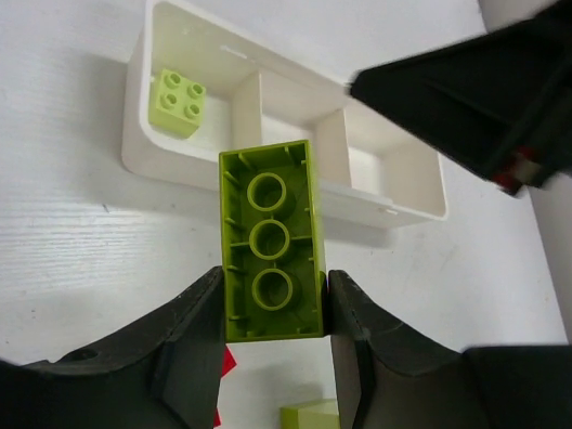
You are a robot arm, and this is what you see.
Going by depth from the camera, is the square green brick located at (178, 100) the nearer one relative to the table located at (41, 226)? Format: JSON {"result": false}
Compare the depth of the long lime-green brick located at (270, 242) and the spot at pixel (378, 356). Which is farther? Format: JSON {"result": "long lime-green brick located at (270, 242)"}
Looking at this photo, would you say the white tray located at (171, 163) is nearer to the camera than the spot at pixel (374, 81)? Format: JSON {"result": false}
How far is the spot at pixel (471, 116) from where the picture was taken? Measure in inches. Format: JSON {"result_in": 7.4}
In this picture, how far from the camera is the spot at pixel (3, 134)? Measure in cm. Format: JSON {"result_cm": 23.2}
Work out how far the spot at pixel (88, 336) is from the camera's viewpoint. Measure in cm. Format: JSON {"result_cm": 23.0}
